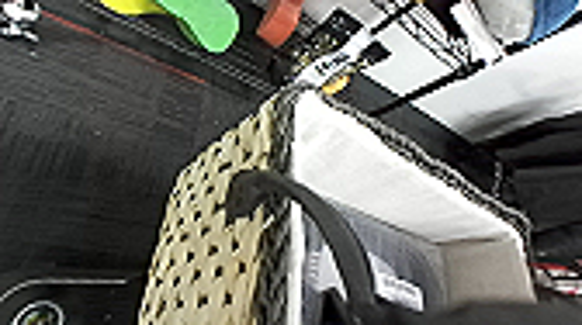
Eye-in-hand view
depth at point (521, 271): 36.6 cm
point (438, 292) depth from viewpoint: 41.1 cm
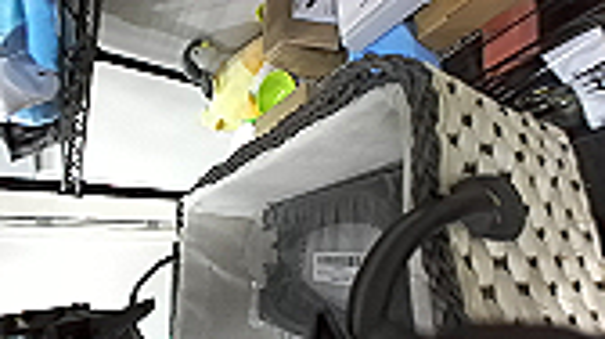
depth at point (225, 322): 40.2 cm
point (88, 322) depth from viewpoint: 38.0 cm
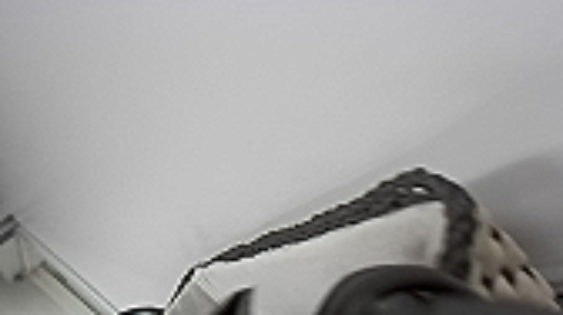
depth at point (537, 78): 18.6 cm
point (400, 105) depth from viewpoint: 23.4 cm
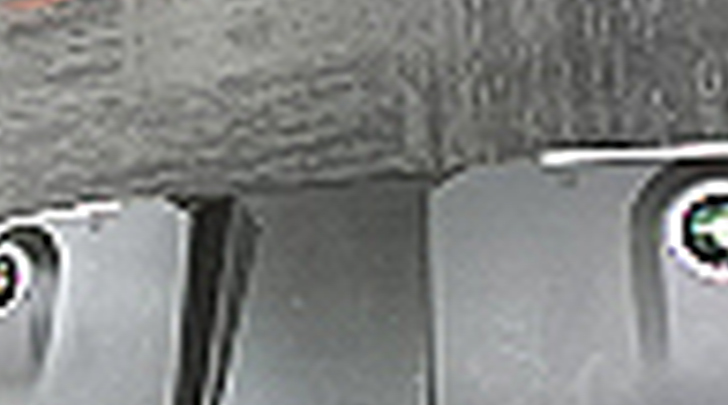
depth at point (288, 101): 79.8 cm
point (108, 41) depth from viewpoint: 91.1 cm
